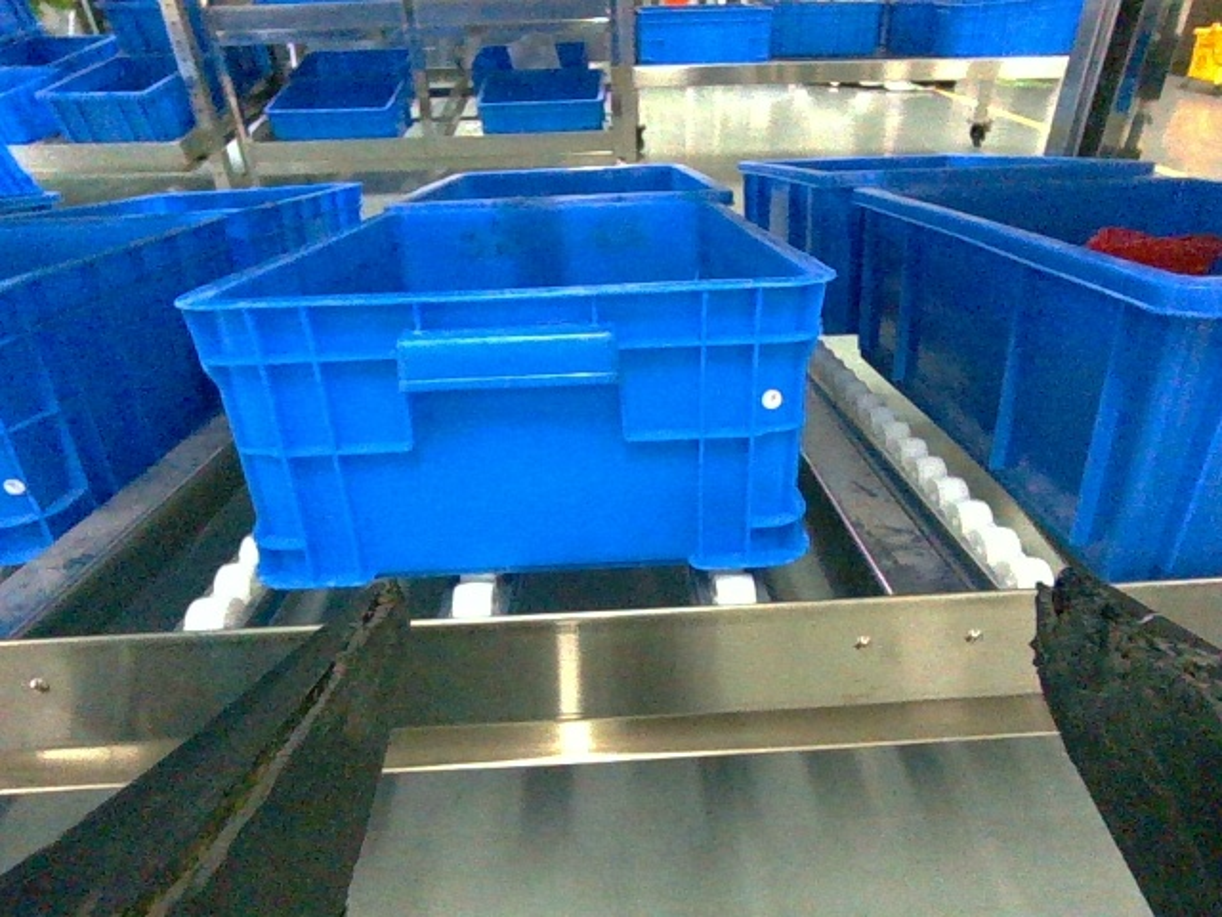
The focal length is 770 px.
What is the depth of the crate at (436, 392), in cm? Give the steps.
Actual size ≈ 29.3 cm
Edge pixels: (224, 402), (802, 375)
Apparent size = √((802 - 224)² + (402 - 375)²) = 579 px
Distance from the camera = focal length · actual size / apparent size = 770 · 29.3 / 579 = 39.0 cm
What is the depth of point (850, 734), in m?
0.396
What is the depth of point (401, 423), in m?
0.389
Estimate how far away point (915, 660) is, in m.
0.384
